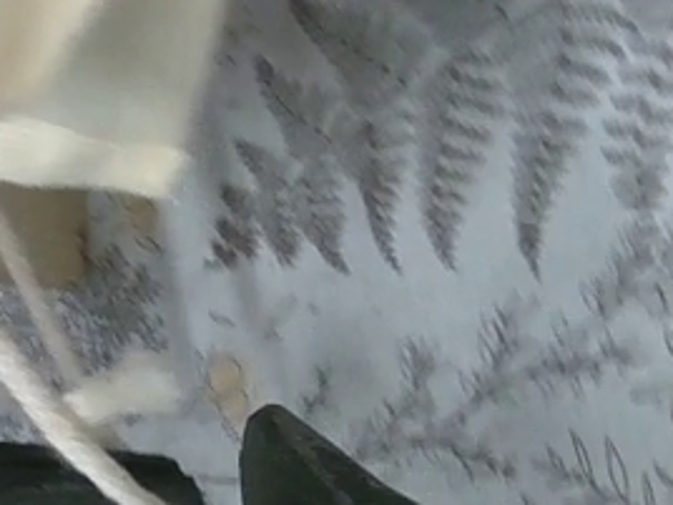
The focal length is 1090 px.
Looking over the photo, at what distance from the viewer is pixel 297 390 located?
0.252 metres

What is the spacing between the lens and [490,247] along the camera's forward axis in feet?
0.763

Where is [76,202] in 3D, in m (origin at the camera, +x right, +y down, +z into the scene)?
(-0.072, -0.014, 0.298)

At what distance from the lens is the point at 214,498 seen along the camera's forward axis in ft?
0.850

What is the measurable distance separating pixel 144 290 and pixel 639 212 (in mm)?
123

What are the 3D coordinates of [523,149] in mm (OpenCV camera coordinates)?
(36, -20, 233)

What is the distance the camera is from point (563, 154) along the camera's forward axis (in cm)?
22.8

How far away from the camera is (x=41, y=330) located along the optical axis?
0.299 m

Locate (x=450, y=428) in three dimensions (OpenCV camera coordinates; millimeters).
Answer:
(22, 36, 231)

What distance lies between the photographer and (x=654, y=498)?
20.8 cm

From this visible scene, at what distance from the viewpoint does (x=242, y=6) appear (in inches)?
11.07

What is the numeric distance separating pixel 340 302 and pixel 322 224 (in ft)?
0.062

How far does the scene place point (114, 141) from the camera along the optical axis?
0.554ft

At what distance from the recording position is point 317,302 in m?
0.253
